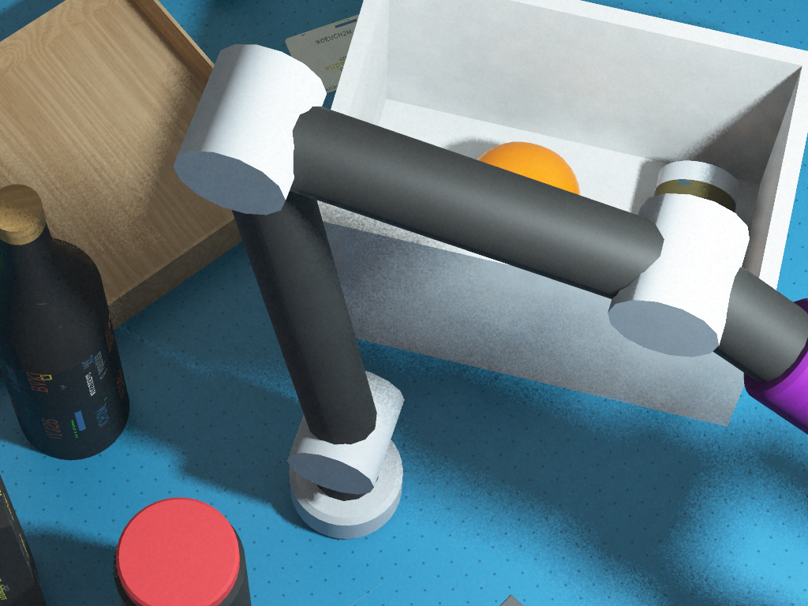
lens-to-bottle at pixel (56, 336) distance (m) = 1.4
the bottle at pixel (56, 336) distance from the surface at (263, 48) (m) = 0.3
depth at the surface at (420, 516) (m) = 1.5
